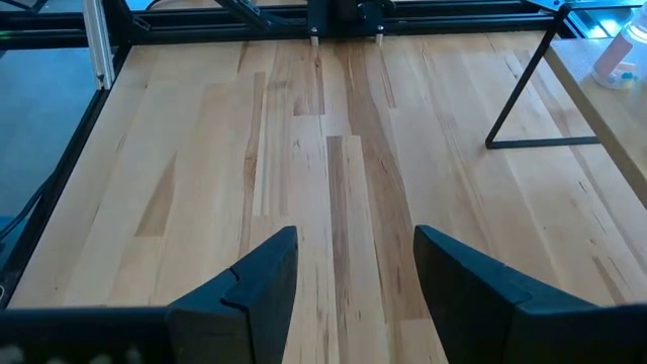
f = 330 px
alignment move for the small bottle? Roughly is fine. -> 215 mm to the right and 52 mm up, then it's aligned.
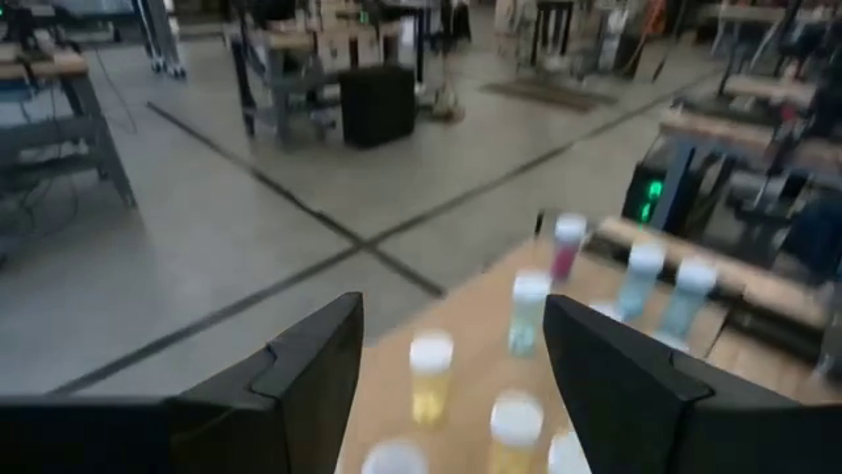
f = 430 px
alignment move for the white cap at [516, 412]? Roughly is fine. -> 39 mm to the right and 109 mm down, then it's aligned.
